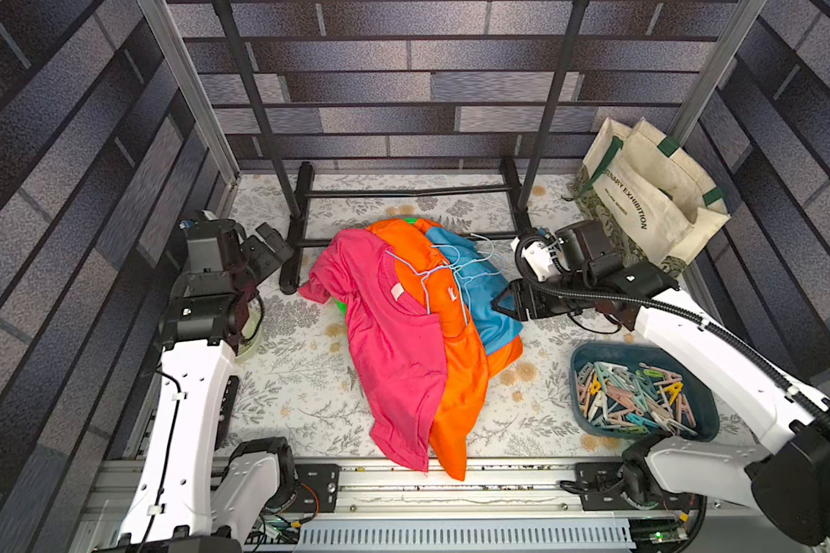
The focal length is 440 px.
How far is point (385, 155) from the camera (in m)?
1.24
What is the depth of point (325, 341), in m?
0.93
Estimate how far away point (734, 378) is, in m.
0.46
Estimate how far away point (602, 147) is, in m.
1.05
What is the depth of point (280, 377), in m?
0.88
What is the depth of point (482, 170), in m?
1.27
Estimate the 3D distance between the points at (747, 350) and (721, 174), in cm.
67.2
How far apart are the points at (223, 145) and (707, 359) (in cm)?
114.0
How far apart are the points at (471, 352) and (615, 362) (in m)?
0.31
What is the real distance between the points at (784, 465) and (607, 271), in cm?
27.0
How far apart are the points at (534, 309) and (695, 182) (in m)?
0.57
